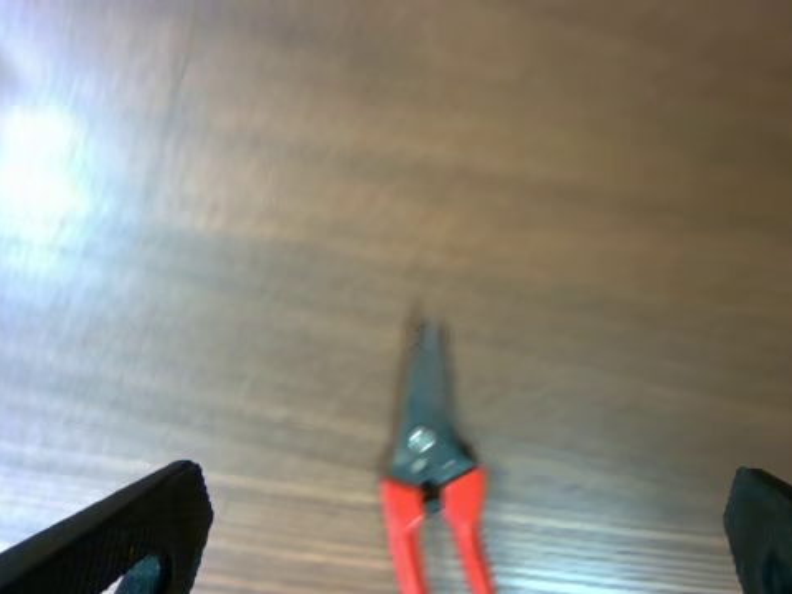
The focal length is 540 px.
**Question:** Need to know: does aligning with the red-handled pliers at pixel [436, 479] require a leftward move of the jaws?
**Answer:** Yes

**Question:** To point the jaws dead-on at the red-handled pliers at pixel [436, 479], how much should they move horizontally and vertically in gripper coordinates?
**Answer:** Left 0.02 meters / down 0.12 meters

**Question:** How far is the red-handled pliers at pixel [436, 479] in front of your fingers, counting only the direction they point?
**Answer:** Approximately 0.13 meters

